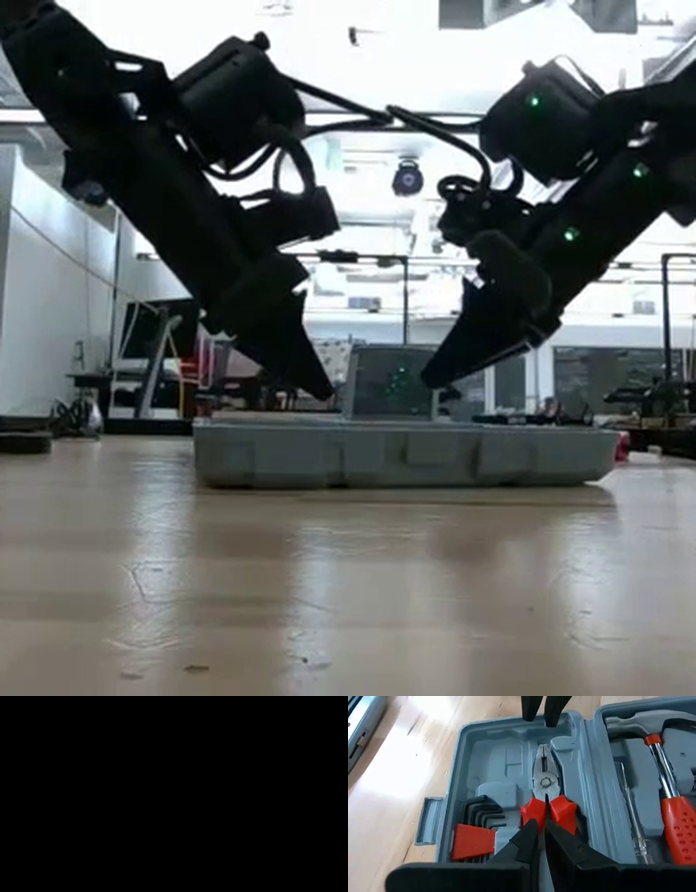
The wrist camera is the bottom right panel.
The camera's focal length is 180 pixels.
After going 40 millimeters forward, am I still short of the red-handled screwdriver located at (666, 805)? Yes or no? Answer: no
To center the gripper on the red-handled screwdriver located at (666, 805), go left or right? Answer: right
